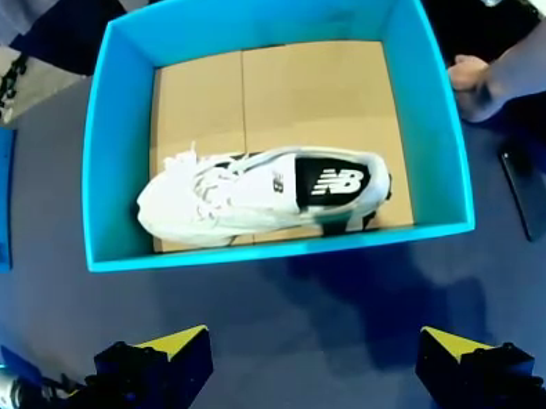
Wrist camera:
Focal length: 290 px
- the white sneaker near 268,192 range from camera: 258mm
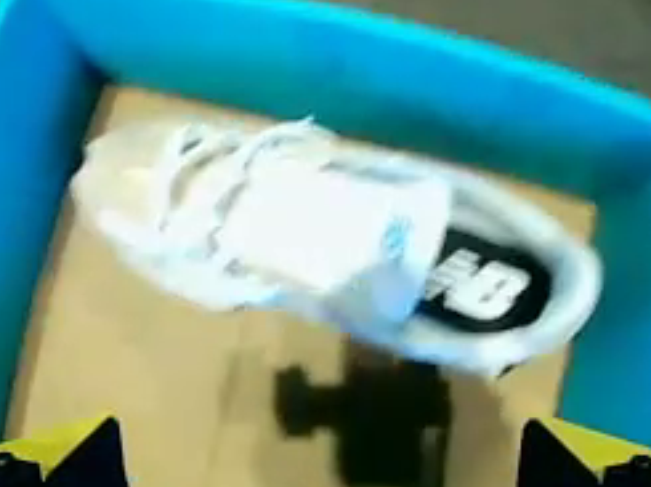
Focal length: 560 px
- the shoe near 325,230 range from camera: 246mm
